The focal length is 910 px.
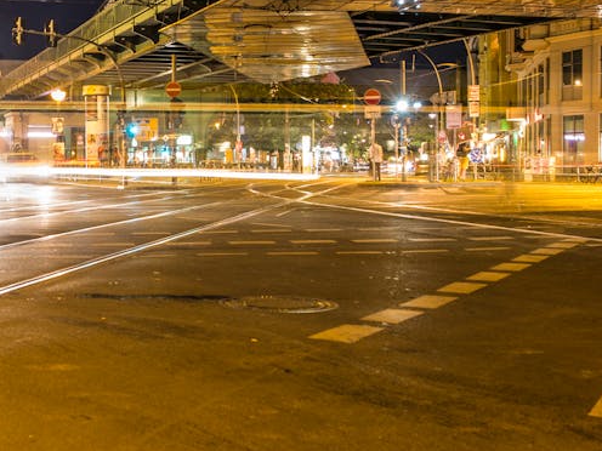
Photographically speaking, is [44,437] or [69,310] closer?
[44,437]

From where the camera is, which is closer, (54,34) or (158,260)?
(158,260)

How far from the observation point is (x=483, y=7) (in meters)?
30.1

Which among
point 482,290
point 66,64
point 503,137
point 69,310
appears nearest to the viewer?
point 69,310

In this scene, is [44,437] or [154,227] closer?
[44,437]

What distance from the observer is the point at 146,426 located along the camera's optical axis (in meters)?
4.69

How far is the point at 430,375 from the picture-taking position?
5.92 metres

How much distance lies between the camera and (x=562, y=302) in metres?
8.77

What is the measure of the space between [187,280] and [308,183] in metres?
33.5

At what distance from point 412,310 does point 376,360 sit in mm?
1980

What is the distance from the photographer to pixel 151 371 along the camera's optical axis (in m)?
5.84

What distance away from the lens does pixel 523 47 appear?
5783 centimetres

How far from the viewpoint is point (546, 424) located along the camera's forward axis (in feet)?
16.1

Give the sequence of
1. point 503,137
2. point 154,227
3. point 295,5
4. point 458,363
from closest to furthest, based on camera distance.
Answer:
point 458,363
point 154,227
point 295,5
point 503,137

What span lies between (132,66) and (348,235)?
3335 cm

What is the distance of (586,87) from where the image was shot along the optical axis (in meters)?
53.3

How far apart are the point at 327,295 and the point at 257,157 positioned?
209 ft

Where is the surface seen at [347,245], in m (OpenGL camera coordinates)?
(0.68, -0.29, -13.76)

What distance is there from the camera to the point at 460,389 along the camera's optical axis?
5578 millimetres

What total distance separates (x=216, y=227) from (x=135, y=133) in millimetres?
35849

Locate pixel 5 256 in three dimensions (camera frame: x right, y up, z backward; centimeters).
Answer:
(-395, -41, -1189)

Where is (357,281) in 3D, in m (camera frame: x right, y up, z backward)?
(0.60, -0.60, -9.96)

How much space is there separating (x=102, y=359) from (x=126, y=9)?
32279mm
